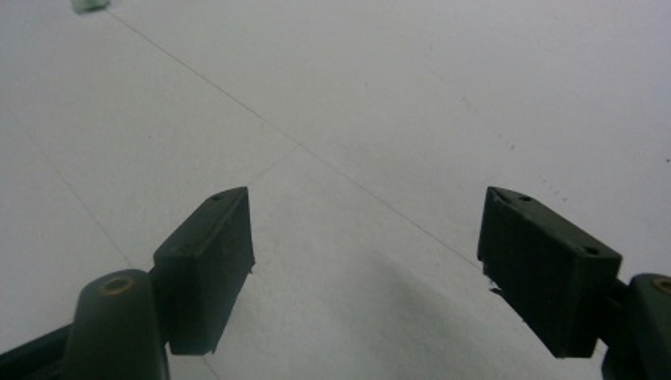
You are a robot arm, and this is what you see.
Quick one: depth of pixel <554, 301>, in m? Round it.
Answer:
Approximately 0.07 metres.
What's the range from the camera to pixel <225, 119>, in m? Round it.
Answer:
That's 0.19 metres.
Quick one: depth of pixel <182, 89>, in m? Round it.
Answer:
About 0.21 metres.
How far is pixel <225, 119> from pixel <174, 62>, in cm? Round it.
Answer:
I get 7 centimetres.
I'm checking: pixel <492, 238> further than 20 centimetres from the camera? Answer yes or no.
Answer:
No
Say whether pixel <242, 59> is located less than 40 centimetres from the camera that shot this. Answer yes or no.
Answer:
Yes
